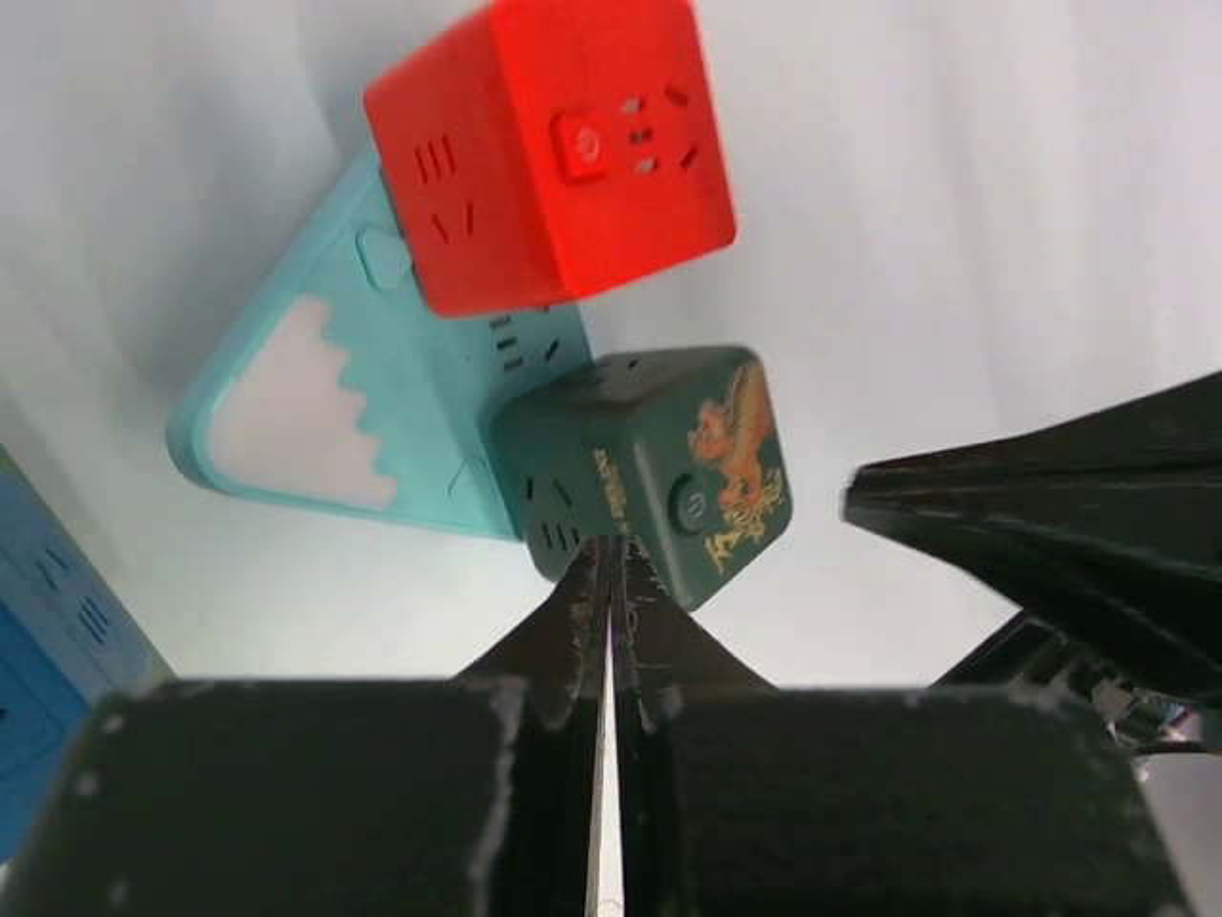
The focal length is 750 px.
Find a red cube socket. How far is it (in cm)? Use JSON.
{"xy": [548, 148], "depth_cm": 15.1}
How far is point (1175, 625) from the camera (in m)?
0.145
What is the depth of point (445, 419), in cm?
20.9
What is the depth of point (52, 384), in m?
0.194
